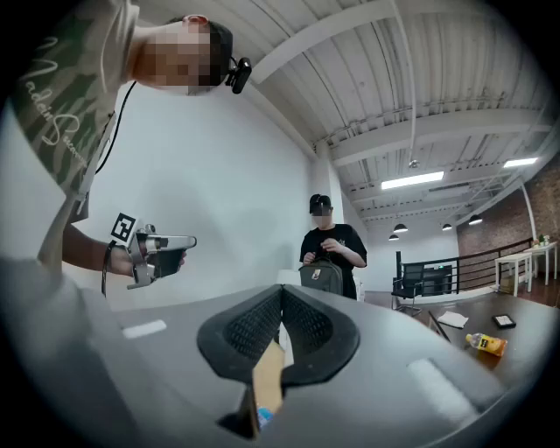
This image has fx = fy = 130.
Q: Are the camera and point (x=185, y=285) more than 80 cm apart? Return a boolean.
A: False
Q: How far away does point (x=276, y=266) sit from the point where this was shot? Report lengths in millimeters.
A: ~1036 mm.
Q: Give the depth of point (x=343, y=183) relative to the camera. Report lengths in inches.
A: ~121 in.
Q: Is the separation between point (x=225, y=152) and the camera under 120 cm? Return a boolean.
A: True
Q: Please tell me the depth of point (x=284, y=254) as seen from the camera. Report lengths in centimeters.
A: ~114 cm.
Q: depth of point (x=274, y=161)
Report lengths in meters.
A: ~1.20 m.
